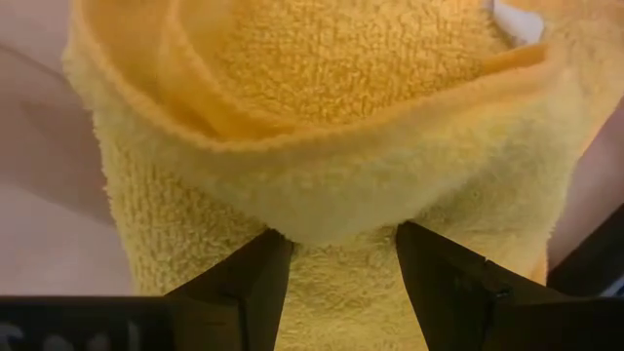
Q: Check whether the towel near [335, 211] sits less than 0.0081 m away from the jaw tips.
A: no
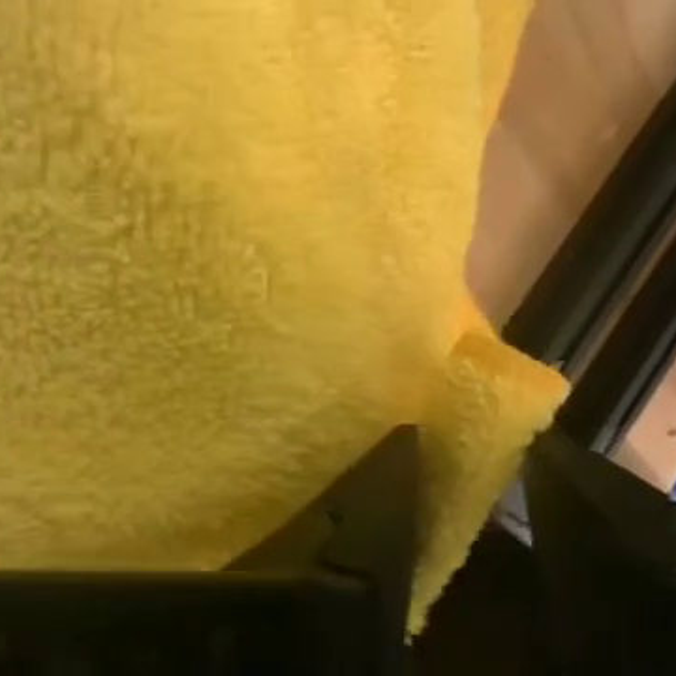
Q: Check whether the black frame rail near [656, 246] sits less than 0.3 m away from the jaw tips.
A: yes
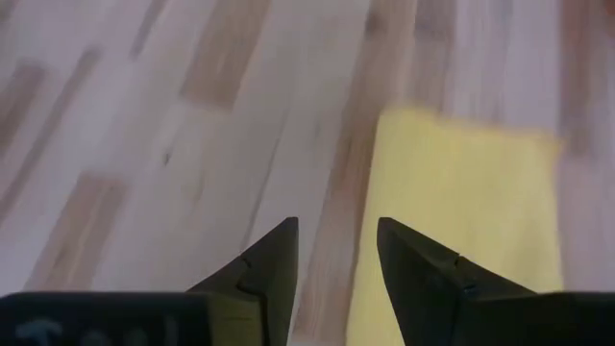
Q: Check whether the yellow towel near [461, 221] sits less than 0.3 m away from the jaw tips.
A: yes
